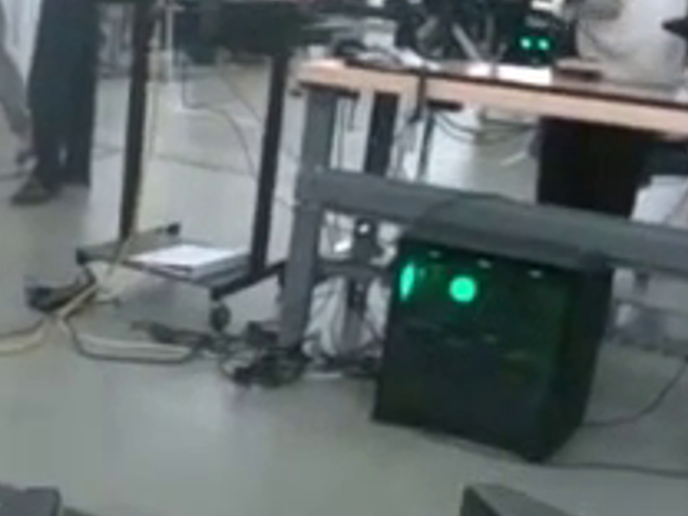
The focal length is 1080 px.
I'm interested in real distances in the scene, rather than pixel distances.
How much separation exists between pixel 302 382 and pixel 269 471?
531 millimetres

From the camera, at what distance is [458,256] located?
2552mm

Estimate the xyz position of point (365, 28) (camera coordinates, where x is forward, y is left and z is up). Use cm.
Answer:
(307.3, -4.7, 62.8)

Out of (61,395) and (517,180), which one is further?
(517,180)

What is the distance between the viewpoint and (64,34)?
387.8 cm

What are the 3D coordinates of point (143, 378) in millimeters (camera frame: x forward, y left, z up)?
(2724, 515, -311)

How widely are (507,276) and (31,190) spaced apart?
2376 mm

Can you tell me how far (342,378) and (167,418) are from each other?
0.563 metres

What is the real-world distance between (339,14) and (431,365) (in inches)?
40.87

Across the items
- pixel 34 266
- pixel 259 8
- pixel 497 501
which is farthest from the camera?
pixel 34 266

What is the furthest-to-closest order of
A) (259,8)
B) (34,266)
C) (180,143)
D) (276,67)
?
1. (180,143)
2. (34,266)
3. (276,67)
4. (259,8)

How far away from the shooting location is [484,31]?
9.915 ft

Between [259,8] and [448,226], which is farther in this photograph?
[259,8]

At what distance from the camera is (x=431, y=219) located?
8.503 ft

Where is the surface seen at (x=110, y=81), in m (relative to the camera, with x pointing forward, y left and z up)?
(4.501, 0.984, 0.744)

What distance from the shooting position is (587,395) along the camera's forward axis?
272.2 cm

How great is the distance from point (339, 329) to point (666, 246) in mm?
883

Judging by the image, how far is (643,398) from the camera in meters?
3.011

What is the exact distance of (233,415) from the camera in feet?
8.505

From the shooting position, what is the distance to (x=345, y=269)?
2.903m

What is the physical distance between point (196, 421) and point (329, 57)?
99.3 centimetres

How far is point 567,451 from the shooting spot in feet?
8.603

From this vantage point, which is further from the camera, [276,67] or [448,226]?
[276,67]
